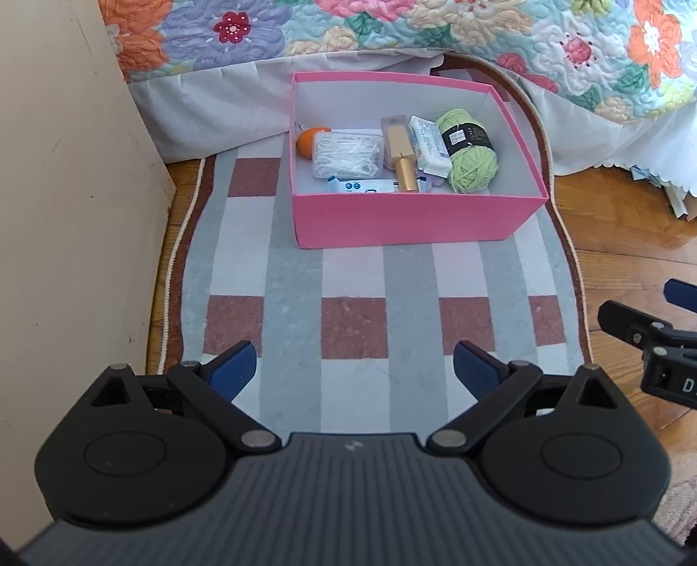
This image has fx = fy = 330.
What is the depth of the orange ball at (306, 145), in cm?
44.9
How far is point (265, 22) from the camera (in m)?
0.315
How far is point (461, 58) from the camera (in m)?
0.404
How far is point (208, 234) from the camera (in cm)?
37.8
